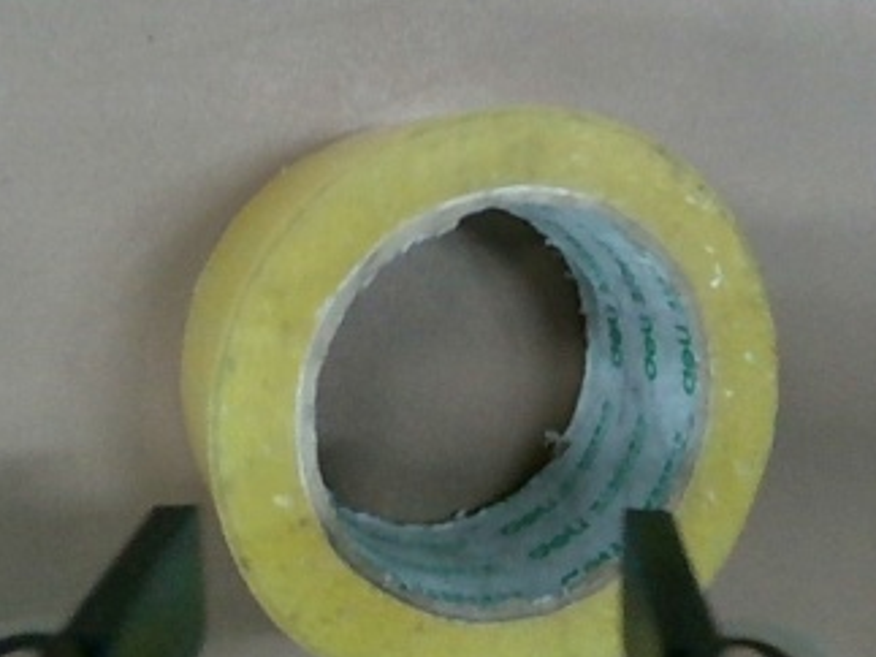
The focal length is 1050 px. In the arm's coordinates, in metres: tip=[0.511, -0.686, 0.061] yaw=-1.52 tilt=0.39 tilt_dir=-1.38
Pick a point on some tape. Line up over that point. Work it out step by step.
Tape: at (486, 606)
Spot straight below the gripper: (384, 566)
Error right in the picture ≈ 0.019 m
Error up in the picture ≈ -0.011 m
Picture right, in the arm's axes = (cos(yaw), sin(yaw)) = (cos(-1.52), sin(-1.52)) = (0.051, -0.999)
Picture up, in the arm's axes = (-sin(yaw), cos(yaw)) = (0.999, 0.051)
Move = error right × picture right + error up × picture up = 0.019 × (0.051, -0.999) + (-0.011) × (0.999, 0.051) = (-0.010, -0.020) m
Target = tip + move = (0.511, -0.686) + (-0.010, -0.020) = (0.501, -0.706) m
Length of the move = √((-0.010)² + (-0.020)²) = 0.022 m
Lined up before the move (within 0.02 m)? 0.022 ≥ 0.02, so no
